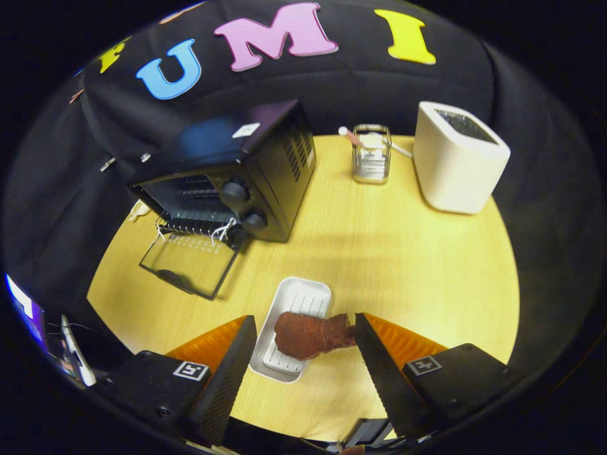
### depth of the toaster oven at 245,170
About 22.2 centimeters.

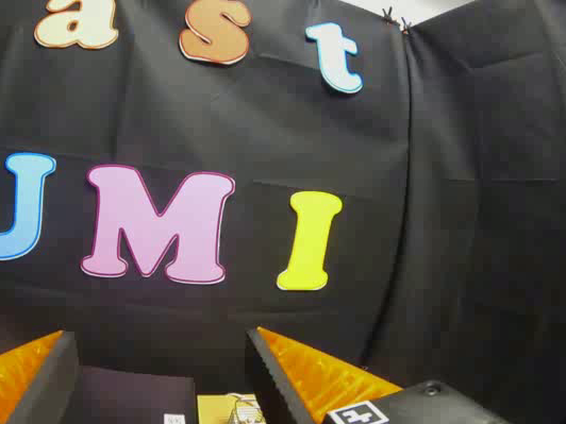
### depth of the spot at pixel 178,47
About 79.9 centimeters.

